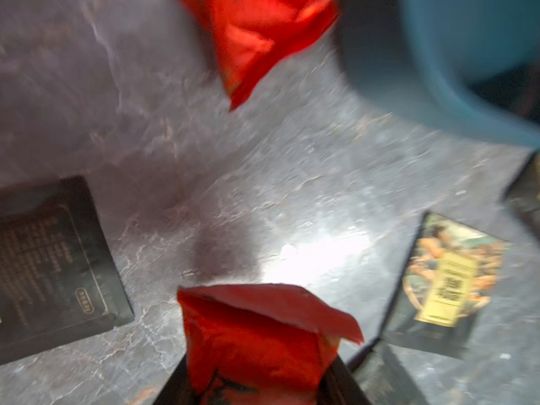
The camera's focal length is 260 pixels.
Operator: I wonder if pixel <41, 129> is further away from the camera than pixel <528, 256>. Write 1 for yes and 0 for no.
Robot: 0
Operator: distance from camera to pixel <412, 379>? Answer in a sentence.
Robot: Its depth is about 0.204 m.
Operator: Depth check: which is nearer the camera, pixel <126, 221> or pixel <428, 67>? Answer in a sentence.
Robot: I'd say pixel <428, 67>.
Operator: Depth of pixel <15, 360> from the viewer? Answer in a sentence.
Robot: The depth is 0.132 m.
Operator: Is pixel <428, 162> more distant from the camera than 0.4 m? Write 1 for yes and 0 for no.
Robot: 0
